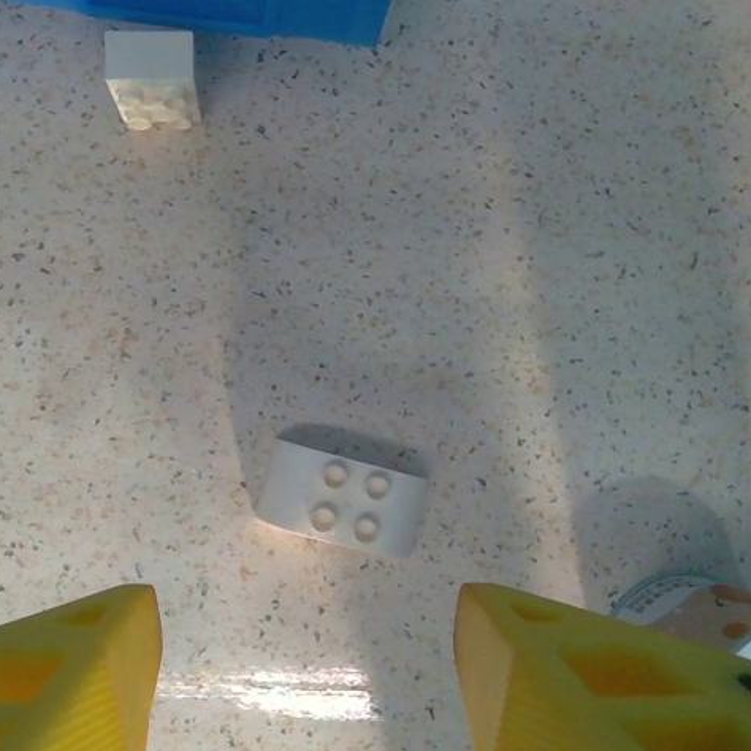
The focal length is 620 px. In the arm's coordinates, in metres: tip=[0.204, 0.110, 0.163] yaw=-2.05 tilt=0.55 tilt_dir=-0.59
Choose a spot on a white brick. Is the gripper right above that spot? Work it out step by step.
White brick: at (341, 493)
Spot straight below the gripper: (282, 514)
Error right in the picture ≈ 0.021 m
Error up in the picture ≈ 0.007 m
Picture right, in the arm's axes = (cos(yaw), sin(yaw)) = (cos(-2.05), sin(-2.05)) = (-0.461, -0.887)
Picture up, in the arm's axes = (-sin(yaw), cos(yaw)) = (0.887, -0.461)
Move = error right * picture right + error up * picture up = 0.021 * (-0.461, -0.887) + 0.007 * (0.887, -0.461) = (-0.003, -0.022) m
Target = tip + move = (0.204, 0.110) + (-0.003, -0.022) = (0.201, 0.088) m
Distance to move = sqrt((-0.003)^2 + (-0.022)^2) = 0.022 m
Lined up (within 0.02 m)? 0.022 >= 0.02, so no
